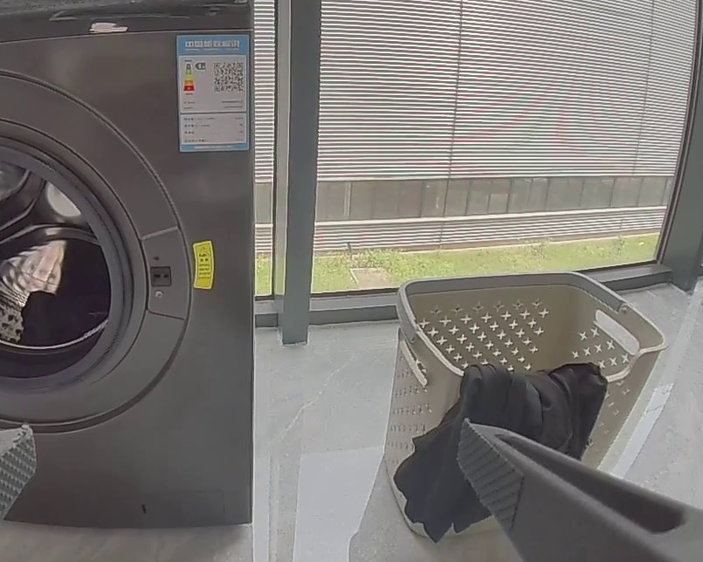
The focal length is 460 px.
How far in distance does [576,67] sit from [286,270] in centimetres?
102.3

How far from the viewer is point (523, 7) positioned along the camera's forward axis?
1.082 m

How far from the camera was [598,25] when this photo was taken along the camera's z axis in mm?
1183

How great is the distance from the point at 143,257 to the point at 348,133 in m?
0.775

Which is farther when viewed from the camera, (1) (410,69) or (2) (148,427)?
(1) (410,69)

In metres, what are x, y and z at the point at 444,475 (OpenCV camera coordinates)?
(0.114, 0.228, 0.538)

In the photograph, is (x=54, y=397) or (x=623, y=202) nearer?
(x=54, y=397)

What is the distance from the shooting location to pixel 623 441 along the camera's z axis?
0.949 m

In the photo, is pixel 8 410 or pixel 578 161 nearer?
pixel 8 410

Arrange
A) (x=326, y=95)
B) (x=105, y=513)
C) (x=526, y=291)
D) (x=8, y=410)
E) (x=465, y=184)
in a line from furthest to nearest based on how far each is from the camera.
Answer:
(x=465, y=184), (x=326, y=95), (x=526, y=291), (x=105, y=513), (x=8, y=410)

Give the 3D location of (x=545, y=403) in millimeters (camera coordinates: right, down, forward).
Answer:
(235, 149, 550)

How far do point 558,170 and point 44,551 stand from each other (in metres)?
1.558

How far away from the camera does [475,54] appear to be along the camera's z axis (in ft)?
3.610

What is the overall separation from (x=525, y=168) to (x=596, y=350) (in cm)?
69.5

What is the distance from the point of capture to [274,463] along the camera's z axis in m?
0.832

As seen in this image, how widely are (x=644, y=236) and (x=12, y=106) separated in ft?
6.428

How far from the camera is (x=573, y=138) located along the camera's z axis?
4.375 ft

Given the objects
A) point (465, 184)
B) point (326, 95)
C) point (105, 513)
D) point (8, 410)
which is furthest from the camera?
point (465, 184)

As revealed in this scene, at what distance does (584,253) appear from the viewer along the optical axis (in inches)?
62.40

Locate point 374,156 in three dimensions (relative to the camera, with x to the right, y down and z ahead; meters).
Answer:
(0.065, -0.314, 1.152)

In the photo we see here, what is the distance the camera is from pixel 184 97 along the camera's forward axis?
0.372 m

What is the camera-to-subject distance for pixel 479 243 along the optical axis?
4.621ft

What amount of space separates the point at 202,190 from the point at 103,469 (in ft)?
1.416
